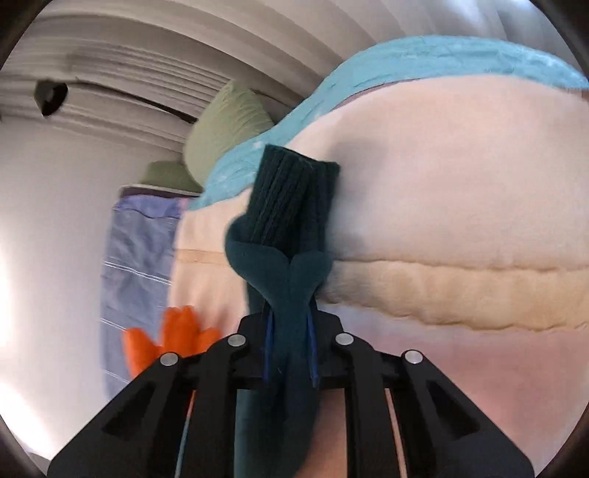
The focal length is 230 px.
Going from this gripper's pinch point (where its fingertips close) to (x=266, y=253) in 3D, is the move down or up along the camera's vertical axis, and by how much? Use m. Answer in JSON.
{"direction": "up", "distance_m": 0.030}

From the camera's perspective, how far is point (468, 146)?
0.279ft

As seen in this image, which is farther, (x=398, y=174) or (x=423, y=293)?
(x=398, y=174)

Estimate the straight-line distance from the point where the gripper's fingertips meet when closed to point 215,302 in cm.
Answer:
36.4

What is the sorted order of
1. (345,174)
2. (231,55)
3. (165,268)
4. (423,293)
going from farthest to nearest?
1. (165,268)
2. (231,55)
3. (345,174)
4. (423,293)

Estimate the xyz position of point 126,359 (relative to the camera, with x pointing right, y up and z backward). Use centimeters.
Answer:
(-80.8, -57.9, -77.1)

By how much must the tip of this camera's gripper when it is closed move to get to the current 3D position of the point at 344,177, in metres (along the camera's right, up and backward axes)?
(0.034, 0.079, -0.017)

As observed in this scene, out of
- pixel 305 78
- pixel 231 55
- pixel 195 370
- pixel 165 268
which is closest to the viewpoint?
pixel 195 370

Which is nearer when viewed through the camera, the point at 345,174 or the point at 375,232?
the point at 375,232

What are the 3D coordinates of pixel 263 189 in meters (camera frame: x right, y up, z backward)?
(-0.015, 0.027, -0.119)

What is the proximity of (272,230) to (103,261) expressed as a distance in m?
1.167

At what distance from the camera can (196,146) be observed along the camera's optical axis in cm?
74.4

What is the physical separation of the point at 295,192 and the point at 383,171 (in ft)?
0.181

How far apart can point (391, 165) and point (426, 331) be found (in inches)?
3.65

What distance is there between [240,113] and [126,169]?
98.9 cm

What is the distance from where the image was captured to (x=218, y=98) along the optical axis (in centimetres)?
52.5

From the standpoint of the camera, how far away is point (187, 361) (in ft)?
0.225

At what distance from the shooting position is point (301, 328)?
0.092 metres

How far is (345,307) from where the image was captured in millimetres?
127

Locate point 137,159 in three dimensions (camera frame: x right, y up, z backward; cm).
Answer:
(-93.1, 48.7, -107.0)

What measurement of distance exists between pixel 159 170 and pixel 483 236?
122.6cm

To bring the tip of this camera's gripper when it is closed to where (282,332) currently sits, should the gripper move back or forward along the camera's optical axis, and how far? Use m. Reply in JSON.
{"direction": "back", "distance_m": 0.039}

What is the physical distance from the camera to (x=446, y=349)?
0.245ft

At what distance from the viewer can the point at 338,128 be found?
0.162 metres

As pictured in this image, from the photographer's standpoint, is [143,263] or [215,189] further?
[143,263]

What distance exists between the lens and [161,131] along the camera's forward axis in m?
0.873

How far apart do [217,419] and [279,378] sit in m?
0.040
